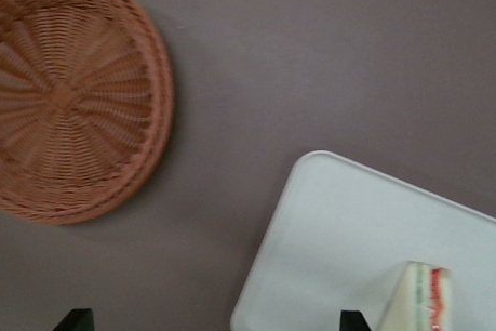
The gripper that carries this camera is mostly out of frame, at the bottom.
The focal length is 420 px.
How much more must the gripper move forward for its fingers to be level with the tray near x=335, y=241?
a. 33 mm
b. 340 mm
c. 72 mm
d. 156 mm
-> b
Left or right: where is the tray near x=335, y=241 relative to the jaws?
a. left
b. right
-> b
